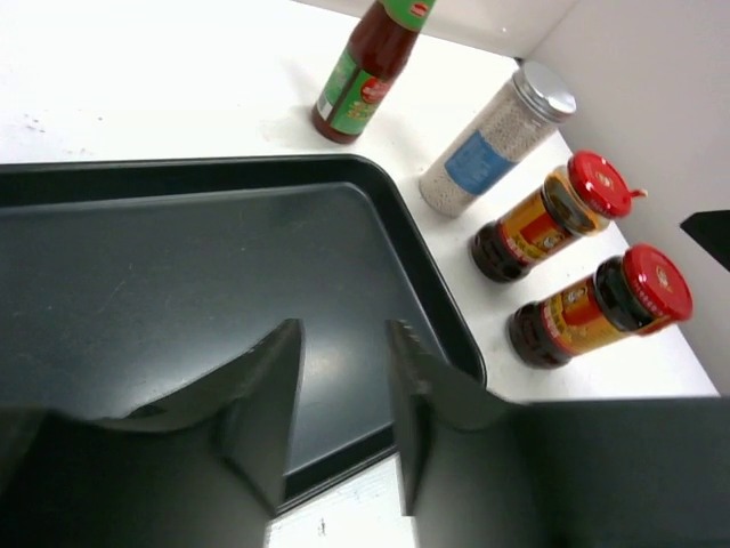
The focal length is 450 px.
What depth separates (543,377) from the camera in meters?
0.420

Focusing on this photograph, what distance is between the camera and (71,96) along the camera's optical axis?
323 millimetres

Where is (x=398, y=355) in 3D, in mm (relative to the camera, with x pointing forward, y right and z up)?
(109, 10, -18)

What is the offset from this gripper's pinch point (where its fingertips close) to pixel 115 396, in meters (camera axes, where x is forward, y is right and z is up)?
(0.100, -0.132, -0.049)

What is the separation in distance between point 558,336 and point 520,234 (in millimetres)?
95

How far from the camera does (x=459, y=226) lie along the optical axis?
463 mm

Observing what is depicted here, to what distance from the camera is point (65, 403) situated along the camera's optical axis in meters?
0.237

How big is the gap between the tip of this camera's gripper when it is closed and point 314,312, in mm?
187

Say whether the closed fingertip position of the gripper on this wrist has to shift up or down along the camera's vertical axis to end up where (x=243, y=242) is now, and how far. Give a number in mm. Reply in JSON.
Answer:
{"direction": "up", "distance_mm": 45}

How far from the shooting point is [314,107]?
0.429 meters

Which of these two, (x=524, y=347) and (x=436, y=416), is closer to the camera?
(x=436, y=416)

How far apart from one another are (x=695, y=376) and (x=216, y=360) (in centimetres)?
58.7

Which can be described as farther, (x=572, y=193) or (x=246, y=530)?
(x=572, y=193)

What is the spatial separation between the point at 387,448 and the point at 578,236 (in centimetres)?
24.1

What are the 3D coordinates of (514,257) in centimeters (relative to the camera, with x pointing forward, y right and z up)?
(41.4, 14.8, 2.1)

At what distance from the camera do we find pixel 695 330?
627 mm

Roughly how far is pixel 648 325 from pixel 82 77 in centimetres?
46.5

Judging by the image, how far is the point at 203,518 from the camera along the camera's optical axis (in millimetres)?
65

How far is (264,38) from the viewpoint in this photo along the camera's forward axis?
45.7cm

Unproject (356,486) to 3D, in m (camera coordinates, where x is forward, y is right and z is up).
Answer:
(0.292, 0.000, -0.136)

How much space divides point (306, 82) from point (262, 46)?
0.056 meters

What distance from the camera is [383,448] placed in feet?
0.958

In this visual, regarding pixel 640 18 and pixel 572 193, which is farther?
pixel 640 18

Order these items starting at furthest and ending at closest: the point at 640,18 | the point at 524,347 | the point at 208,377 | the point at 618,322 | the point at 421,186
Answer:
the point at 640,18 > the point at 421,186 > the point at 524,347 > the point at 618,322 > the point at 208,377

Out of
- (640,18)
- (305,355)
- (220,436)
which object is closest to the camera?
(220,436)

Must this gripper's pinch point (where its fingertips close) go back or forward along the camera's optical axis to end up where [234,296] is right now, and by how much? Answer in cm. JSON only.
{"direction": "forward", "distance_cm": 16.2}

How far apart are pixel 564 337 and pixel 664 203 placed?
41.4 centimetres
